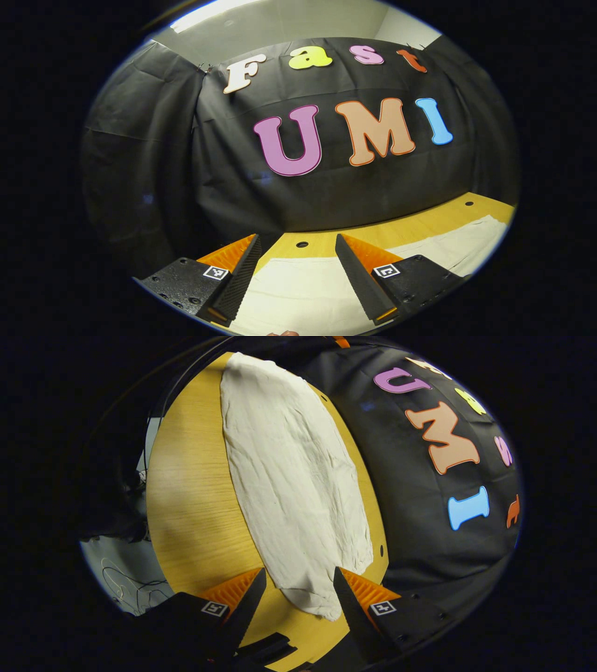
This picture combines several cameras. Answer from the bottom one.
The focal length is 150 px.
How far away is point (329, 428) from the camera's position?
426mm

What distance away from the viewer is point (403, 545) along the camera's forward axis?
0.597 m

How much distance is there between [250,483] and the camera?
16.5 cm

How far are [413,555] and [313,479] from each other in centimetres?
70.7

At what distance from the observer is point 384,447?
1.963 feet

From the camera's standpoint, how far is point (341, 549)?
0.883 feet

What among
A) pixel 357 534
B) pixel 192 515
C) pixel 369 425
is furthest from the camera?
pixel 369 425

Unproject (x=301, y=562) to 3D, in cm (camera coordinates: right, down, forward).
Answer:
(0.2, 8.4, 19.0)

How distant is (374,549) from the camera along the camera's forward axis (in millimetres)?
482

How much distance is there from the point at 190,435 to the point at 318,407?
1.786 ft

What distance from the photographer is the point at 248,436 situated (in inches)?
6.84

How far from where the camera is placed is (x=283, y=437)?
228 millimetres

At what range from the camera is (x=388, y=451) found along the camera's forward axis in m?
0.589

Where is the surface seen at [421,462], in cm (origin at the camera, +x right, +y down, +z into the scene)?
(56.3, -23.6, 48.5)

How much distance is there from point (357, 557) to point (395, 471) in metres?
0.536

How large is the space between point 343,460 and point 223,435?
0.347m

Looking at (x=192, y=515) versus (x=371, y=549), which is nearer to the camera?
(x=192, y=515)

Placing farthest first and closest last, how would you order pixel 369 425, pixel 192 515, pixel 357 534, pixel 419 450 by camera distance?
pixel 369 425 > pixel 419 450 > pixel 357 534 > pixel 192 515

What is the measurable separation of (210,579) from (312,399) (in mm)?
720

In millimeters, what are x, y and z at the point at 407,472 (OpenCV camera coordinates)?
(504, -187, 547)

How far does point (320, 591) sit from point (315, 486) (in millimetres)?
194

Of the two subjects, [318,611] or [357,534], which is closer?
[318,611]

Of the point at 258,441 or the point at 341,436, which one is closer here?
the point at 258,441
